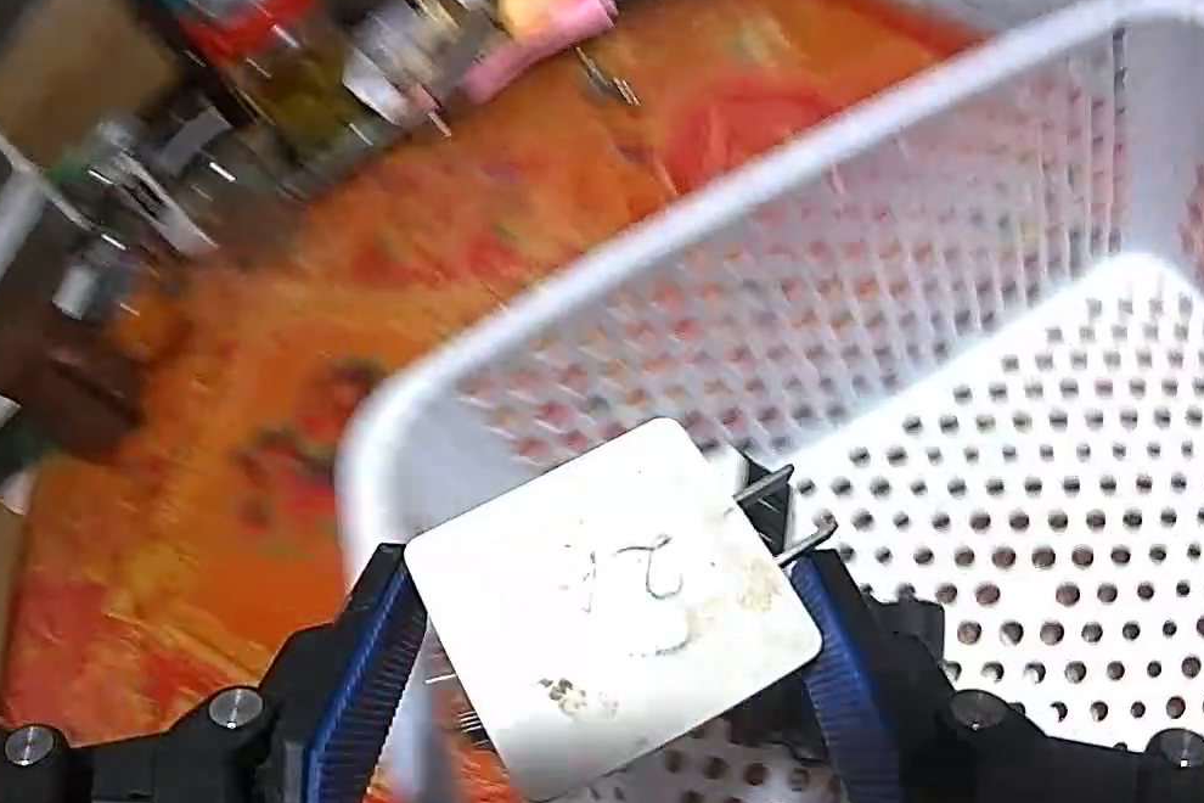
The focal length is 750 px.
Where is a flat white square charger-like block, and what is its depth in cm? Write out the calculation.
Position in the image: (615, 611)
Opposite edges: (459, 682), (756, 532)
Size in the image = √((756 - 459)² + (682 - 532)²) = 333 px
True size ≈ 5.3 cm
Depth = focal length × true size / size in the image = 750 × 5.3 / 333 = 11.9 cm
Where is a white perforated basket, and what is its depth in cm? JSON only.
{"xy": [871, 173], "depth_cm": 22.5}
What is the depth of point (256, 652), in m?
0.375
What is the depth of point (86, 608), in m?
0.456
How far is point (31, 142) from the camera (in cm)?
79.4
